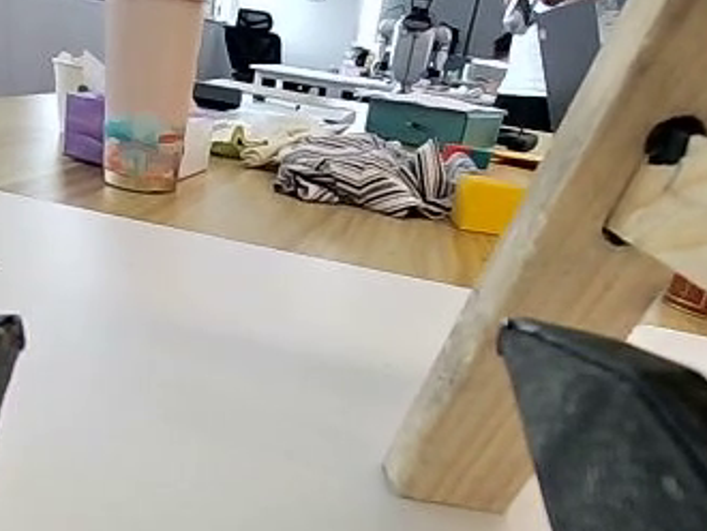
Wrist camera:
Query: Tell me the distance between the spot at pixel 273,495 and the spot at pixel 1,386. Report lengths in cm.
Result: About 12.4 cm.
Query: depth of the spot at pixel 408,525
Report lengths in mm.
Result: About 194 mm.
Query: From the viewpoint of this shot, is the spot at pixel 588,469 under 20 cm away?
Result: Yes.
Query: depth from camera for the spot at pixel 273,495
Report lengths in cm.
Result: About 19.3 cm.
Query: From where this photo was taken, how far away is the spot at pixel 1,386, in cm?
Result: About 8.3 cm.
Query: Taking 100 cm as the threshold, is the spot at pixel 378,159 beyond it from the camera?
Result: No.
